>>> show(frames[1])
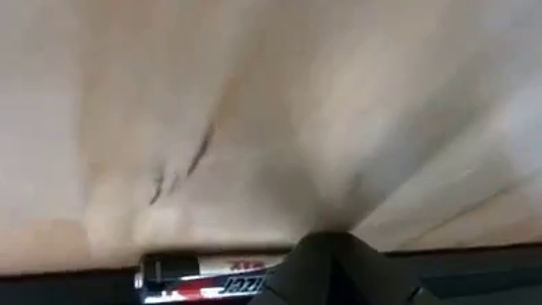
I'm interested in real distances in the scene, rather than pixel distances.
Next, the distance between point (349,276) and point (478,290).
8.6 cm
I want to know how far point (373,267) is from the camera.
8.1 cm
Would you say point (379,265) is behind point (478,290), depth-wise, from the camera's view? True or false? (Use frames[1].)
false
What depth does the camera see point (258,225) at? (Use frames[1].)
9.4 cm
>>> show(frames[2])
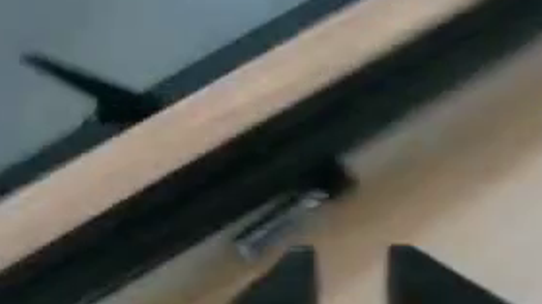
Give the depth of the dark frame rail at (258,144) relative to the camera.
20.1 cm
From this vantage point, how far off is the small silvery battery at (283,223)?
20.4 cm
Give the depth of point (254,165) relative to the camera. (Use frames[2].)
20.3 cm
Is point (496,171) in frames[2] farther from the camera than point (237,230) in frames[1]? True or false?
true
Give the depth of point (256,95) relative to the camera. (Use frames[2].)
20.1 cm
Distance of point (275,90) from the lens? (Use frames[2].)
20.1 cm
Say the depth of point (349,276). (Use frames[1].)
8.0 cm
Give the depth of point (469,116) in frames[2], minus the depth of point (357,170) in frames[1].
13.0 cm
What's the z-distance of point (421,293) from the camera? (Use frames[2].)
8.4 cm
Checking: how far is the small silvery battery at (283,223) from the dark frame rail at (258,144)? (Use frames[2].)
2.7 cm
